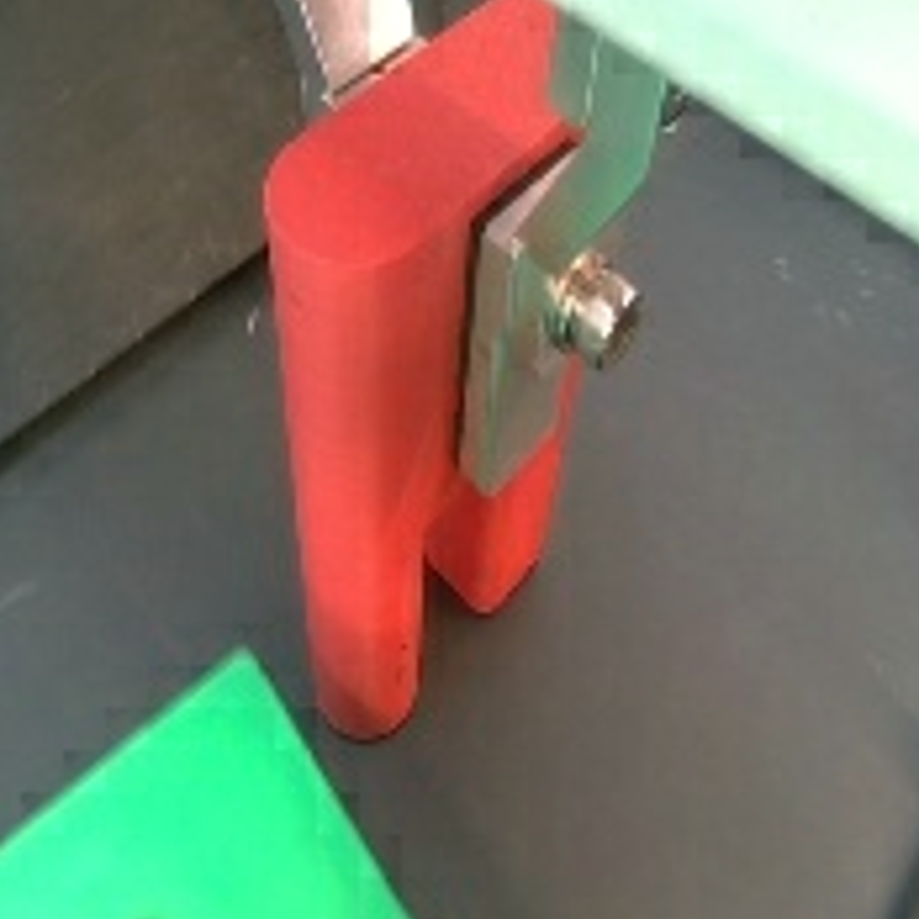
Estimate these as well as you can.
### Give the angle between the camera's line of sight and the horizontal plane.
around 48 degrees

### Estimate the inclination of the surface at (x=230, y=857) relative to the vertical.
around 90 degrees

